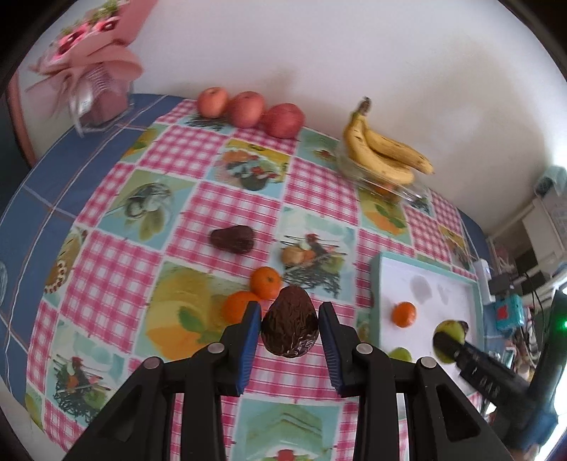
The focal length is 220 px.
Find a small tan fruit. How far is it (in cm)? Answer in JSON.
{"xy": [292, 254], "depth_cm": 25.8}
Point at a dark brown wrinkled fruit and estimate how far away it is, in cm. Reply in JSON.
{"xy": [291, 326], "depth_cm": 10.8}
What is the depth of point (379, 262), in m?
0.276
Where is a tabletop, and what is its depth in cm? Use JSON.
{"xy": [227, 199], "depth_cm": 29.0}
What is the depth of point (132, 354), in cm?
16.8
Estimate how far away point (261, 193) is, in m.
0.308
